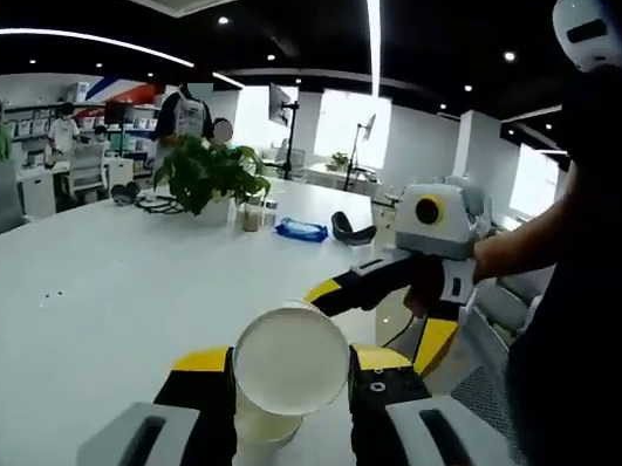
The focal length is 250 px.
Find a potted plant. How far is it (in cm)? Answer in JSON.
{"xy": [207, 173], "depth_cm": 69.0}
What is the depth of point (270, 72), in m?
4.674
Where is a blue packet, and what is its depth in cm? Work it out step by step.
Position in the image: (291, 228)
Edges: (278, 225), (326, 235)
Apparent size = sqrt((326 - 278)^2 + (235 - 225)^2) = 49 px
Physical size: about 16.4 cm
Depth = focal length * physical size / apparent size = 250 * 16.4 / 49 = 83.7 cm
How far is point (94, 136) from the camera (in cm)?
343.2
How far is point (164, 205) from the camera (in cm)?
94.6
